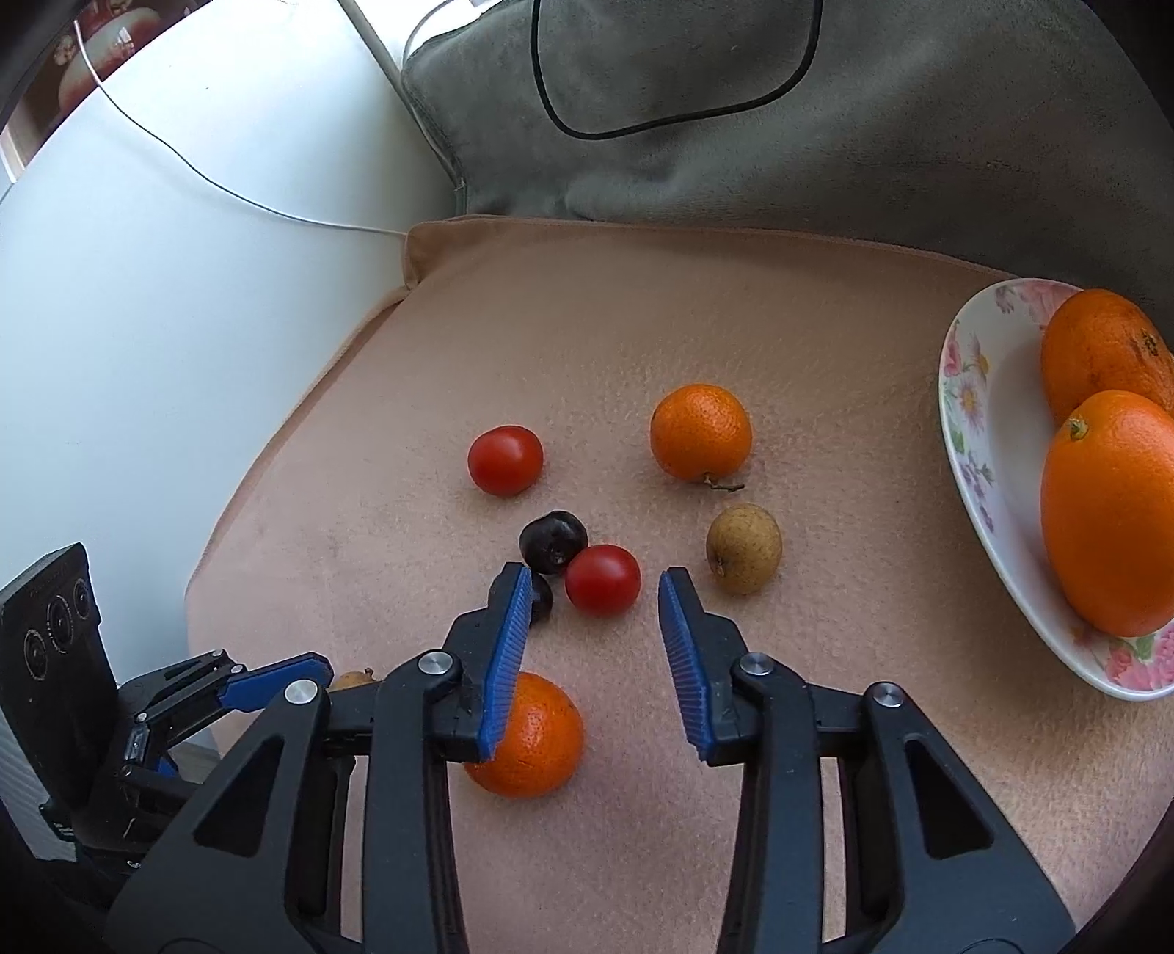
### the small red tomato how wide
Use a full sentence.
The width across the small red tomato works out to 2.6 centimeters.

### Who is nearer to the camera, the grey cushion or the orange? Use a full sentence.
Between the grey cushion and the orange, the one closer to the camera is the orange.

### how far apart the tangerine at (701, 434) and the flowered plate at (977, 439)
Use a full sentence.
Between the tangerine and the flowered plate, the distance is 10.0 centimeters.

